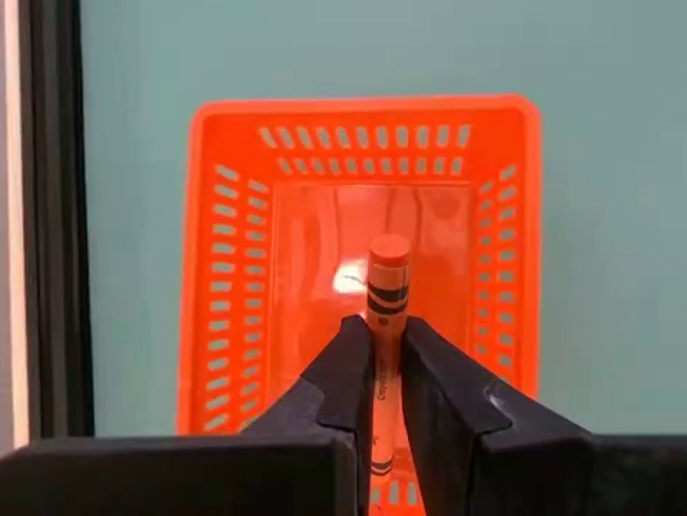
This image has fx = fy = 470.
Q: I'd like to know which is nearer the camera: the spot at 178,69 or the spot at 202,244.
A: The spot at 202,244.
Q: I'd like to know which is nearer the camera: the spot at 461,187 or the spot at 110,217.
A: The spot at 461,187.
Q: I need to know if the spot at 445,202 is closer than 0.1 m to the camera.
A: Nope.
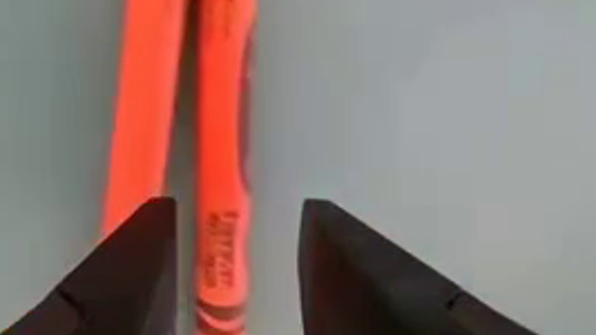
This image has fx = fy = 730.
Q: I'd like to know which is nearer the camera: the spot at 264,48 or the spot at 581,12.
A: The spot at 264,48.
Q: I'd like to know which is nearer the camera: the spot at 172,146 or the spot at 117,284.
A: The spot at 117,284.
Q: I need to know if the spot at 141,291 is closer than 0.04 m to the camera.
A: Nope.
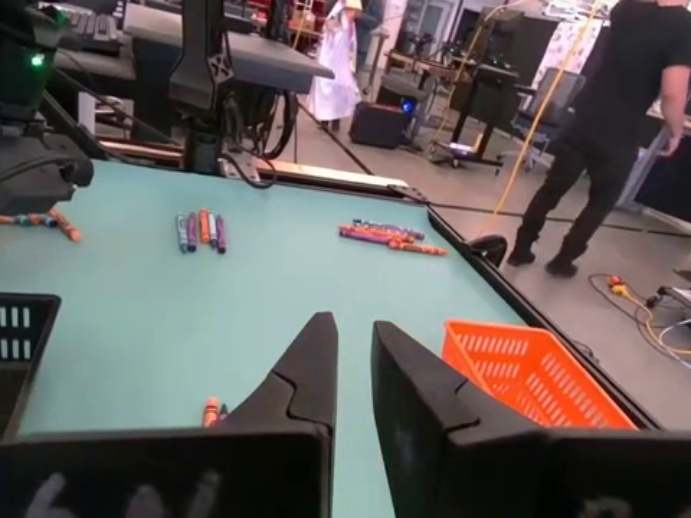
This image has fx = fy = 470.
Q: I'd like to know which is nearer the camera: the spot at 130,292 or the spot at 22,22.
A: The spot at 22,22.
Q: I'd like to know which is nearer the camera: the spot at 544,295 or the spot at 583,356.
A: The spot at 583,356.
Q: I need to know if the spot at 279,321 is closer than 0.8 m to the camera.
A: Yep.
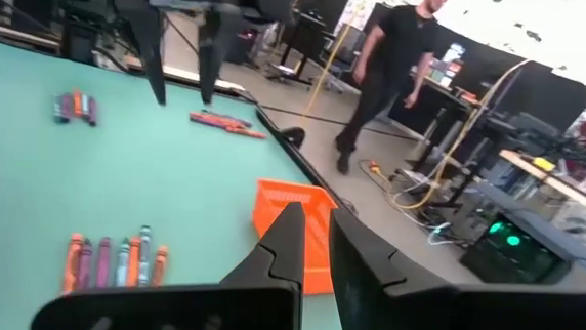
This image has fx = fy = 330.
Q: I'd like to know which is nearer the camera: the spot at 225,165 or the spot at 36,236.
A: The spot at 36,236.
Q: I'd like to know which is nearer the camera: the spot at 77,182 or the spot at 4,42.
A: The spot at 77,182.
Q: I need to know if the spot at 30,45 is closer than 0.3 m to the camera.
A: Nope.
